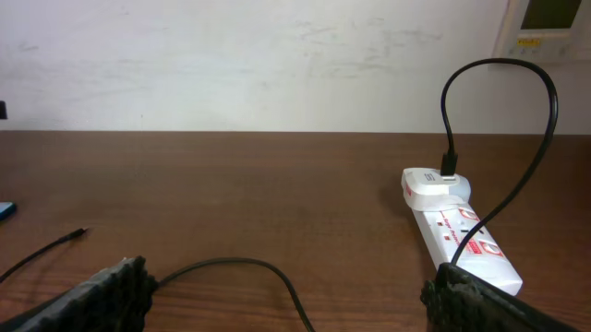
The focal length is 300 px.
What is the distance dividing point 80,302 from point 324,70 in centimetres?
54.8

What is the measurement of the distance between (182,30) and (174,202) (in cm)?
32.6

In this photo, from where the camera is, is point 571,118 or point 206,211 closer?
point 206,211

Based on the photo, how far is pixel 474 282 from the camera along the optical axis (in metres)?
0.07

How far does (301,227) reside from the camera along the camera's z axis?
366mm

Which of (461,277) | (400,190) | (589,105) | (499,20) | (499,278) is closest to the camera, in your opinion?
(461,277)

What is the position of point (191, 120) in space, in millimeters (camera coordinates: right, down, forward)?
(-213, -94, 630)

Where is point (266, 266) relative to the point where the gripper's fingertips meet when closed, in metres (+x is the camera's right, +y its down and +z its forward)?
(-0.027, 0.071, 0.219)

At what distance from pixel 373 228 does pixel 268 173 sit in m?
0.19

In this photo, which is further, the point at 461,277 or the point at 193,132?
the point at 193,132

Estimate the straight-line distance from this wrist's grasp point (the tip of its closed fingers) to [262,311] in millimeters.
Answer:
202

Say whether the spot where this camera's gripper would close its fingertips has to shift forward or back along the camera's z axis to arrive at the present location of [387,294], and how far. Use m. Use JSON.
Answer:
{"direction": "forward", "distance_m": 0.187}

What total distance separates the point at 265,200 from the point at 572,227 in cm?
37.9

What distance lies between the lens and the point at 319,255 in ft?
1.07

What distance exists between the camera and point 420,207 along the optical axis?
0.35 metres

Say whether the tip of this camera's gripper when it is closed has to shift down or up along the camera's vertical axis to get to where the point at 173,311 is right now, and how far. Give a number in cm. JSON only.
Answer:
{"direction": "down", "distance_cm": 9.9}

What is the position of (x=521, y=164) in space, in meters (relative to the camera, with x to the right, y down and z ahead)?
(0.378, 0.000, 0.491)

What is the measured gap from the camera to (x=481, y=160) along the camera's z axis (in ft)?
1.65

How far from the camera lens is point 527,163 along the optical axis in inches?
19.43

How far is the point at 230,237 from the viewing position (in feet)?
1.16

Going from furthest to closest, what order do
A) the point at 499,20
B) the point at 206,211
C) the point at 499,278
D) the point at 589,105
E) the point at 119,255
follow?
the point at 589,105 → the point at 499,20 → the point at 206,211 → the point at 119,255 → the point at 499,278

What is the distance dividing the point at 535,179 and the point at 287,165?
38.1cm

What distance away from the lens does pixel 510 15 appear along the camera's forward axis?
486 millimetres

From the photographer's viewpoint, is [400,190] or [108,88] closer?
[400,190]

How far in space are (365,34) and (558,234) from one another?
403mm

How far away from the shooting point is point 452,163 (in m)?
0.34

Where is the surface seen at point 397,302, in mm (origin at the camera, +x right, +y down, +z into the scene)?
(96, 127, 274)
